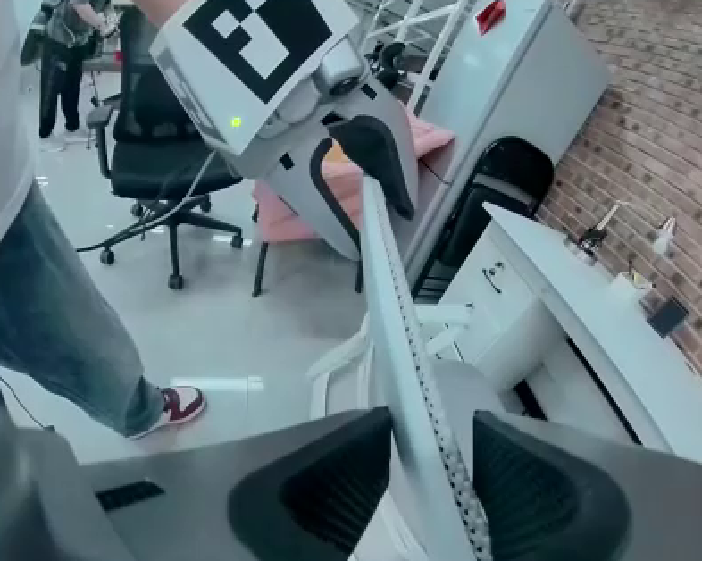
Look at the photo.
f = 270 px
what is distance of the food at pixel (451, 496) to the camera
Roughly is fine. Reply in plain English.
This photo doesn't show any food.
